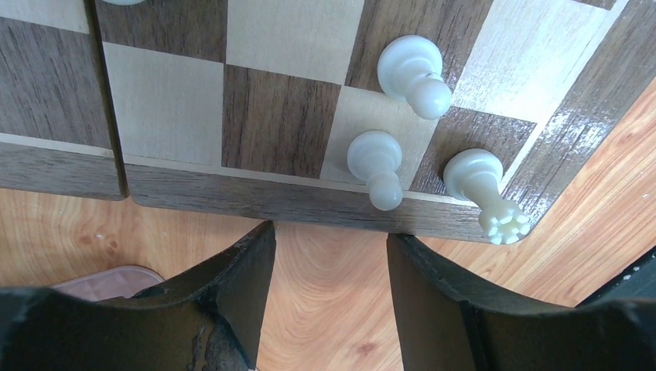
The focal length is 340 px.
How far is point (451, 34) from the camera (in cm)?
8.6
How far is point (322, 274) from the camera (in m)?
0.175
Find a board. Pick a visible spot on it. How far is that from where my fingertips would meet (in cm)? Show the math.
Where the fingertips would meet: at (330, 228), depth ~ 14.9 cm
Board: at (247, 96), depth ~ 9.3 cm
Forward = object depth - fingertip depth = 9.3 - 14.9 = -5.6 cm
Right of the fingertips ~ -2.3 cm
Down from the fingertips ~ -4.3 cm
Straight-line distance = sqrt(forward**2 + right**2 + down**2) = sqrt((-5.6)**2 + (-2.3)**2 + (-4.3)**2) = 7.4 cm
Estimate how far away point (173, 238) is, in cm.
15.2
